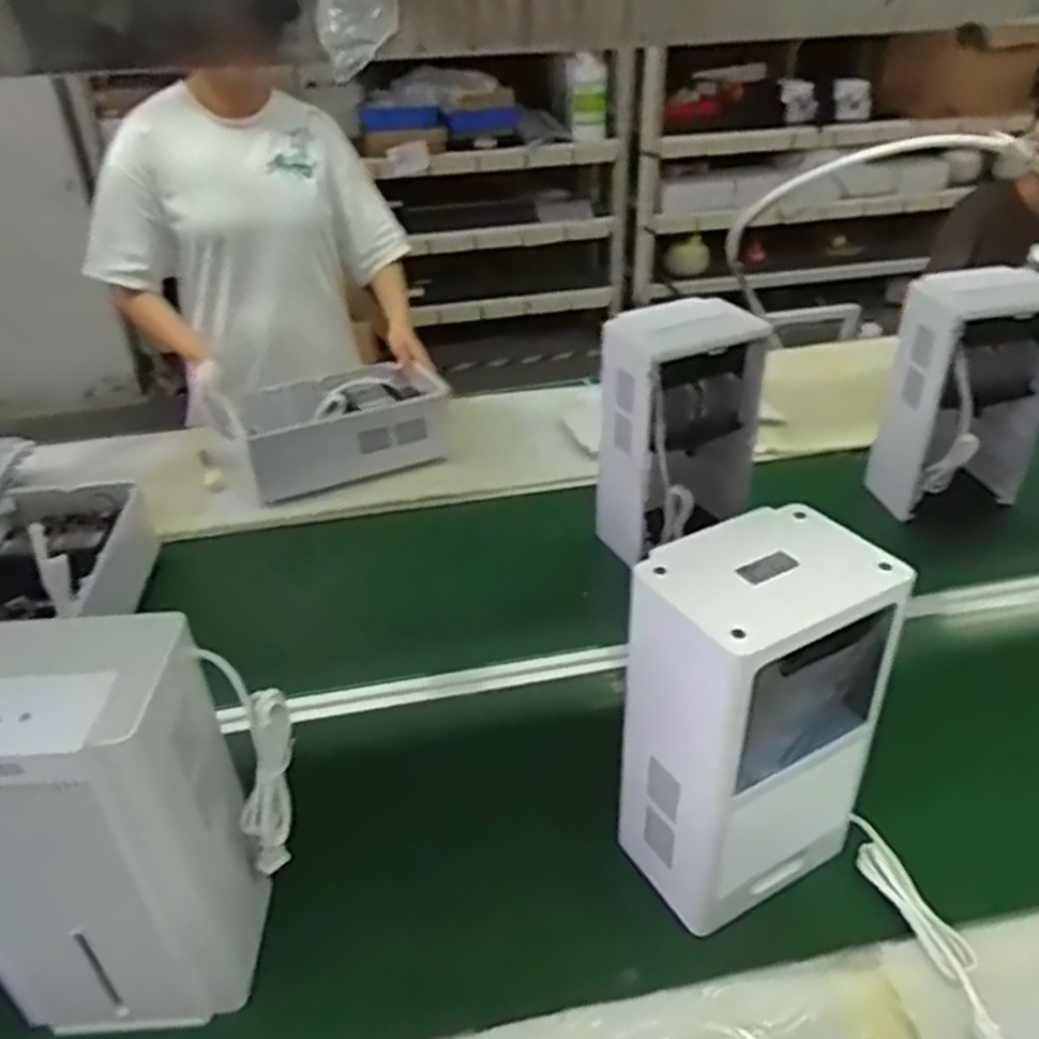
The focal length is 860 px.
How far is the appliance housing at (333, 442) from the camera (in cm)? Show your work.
Edge pixels: (247, 449), (449, 397)
True size ≈ 37.7 cm
Size in the image = sqrt((449 - 247)^2 + (449 - 397)^2) = 209 px
Depth = focal length * true size / size in the image = 860 * 37.7 / 209 = 155.1 cm
